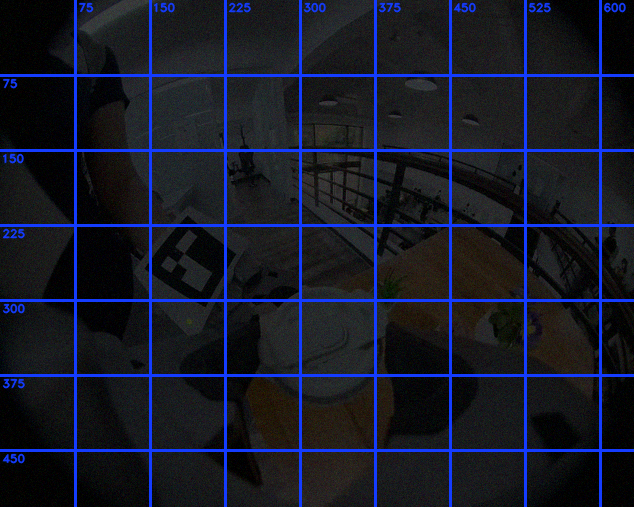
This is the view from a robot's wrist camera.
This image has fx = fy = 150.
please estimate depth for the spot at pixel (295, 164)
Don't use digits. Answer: two hundred sixty-four centimetres
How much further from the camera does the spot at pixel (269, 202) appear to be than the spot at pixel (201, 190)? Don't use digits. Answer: eighty centimetres
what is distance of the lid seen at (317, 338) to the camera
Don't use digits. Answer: nine centimetres
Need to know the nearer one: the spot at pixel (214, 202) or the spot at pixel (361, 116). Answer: the spot at pixel (214, 202)
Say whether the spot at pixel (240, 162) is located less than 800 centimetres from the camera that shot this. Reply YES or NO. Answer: YES
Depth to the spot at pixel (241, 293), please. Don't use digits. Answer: twelve centimetres
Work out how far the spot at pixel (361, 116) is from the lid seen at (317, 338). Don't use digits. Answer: five hundred seventy-eight centimetres
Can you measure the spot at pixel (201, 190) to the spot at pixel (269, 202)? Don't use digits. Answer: one hundred sixteen centimetres
